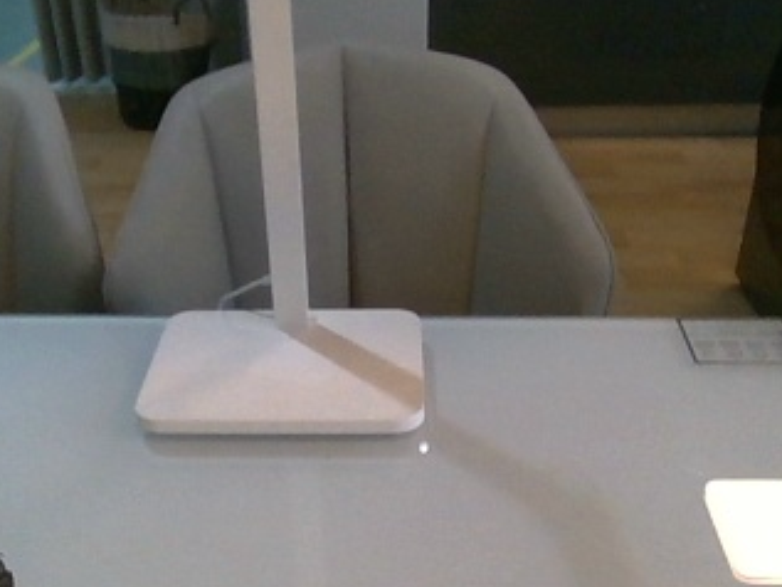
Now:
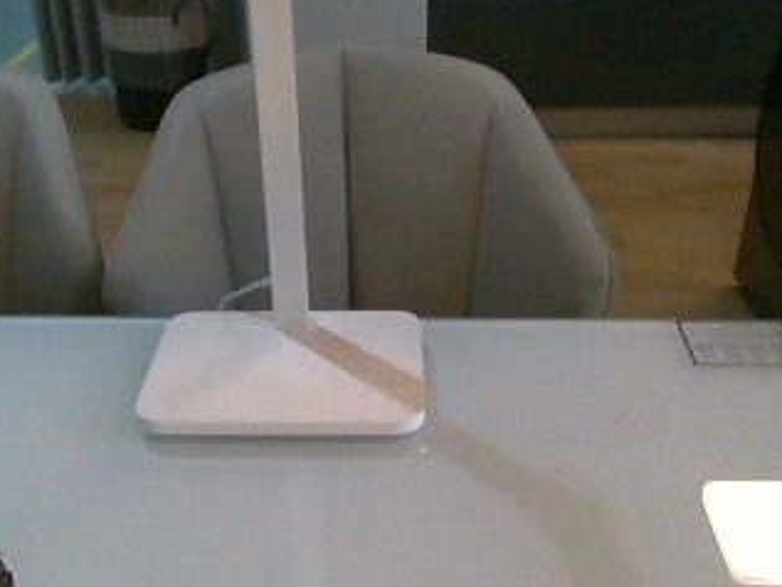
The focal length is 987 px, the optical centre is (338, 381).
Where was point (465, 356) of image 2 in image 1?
[465, 354]
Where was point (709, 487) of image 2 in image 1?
[711, 485]
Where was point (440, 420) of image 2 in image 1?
[440, 419]
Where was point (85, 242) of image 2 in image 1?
[85, 241]
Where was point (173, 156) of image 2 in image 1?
[173, 155]
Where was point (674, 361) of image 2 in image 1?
[675, 359]
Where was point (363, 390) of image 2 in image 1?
[364, 389]
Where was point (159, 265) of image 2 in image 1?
[159, 263]
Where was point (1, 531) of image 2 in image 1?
[0, 530]
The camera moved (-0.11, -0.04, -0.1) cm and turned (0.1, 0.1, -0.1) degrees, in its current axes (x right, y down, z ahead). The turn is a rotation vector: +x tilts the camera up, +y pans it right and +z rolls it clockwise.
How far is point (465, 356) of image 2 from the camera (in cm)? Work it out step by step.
In image 1: (465, 354)
Lens distortion: small
Without the rotation = (465, 354) rotated by (-0.1, -0.1, 0.1) degrees = (463, 356)
Shift in x = 463 - 465 = -2 px, too small to triangulate
Depth by eye ~ 83.9 cm
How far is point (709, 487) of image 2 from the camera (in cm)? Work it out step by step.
In image 1: (711, 485)
Lens distortion: small
Without the rotation = (711, 485) rotated by (-0.1, -0.1, 0.1) degrees = (709, 487)
Shift in x = 709 - 709 = 0 px, too small to triangulate
Depth by eye ~ 68.7 cm
